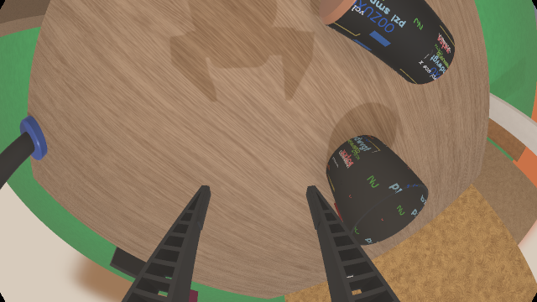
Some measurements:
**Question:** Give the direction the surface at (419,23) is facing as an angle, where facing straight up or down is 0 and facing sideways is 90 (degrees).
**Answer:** 5

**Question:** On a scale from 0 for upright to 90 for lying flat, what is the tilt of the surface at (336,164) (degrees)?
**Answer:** 4

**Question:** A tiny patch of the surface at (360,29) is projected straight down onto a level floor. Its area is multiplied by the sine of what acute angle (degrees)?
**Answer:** 29

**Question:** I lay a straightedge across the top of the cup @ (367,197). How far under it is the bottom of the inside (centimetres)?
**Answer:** 9.3

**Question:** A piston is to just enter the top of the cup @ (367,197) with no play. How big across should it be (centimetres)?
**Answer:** 9.3

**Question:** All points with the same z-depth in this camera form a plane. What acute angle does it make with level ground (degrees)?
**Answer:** 33

